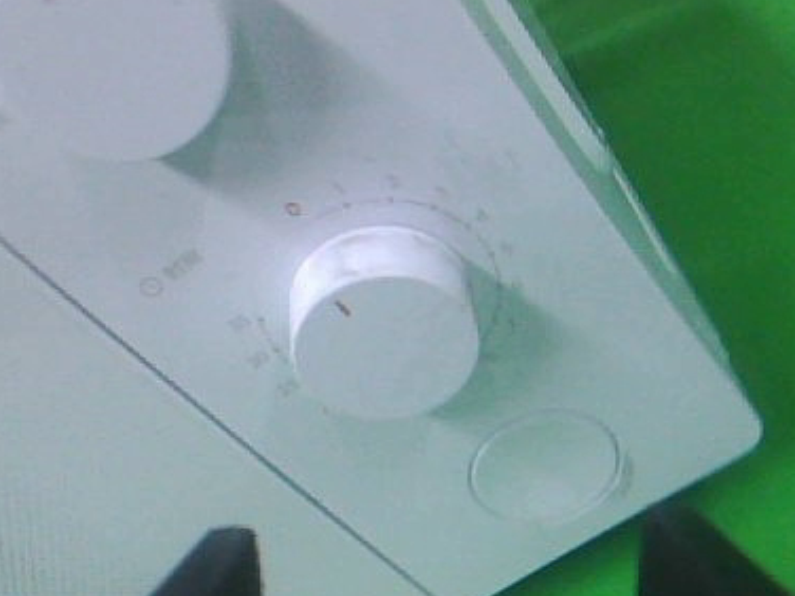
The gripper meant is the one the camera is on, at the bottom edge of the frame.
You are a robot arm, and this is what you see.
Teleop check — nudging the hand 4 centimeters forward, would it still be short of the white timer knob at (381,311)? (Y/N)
Y
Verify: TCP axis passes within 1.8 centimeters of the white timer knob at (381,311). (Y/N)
Y
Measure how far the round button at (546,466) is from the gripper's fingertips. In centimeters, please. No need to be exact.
12
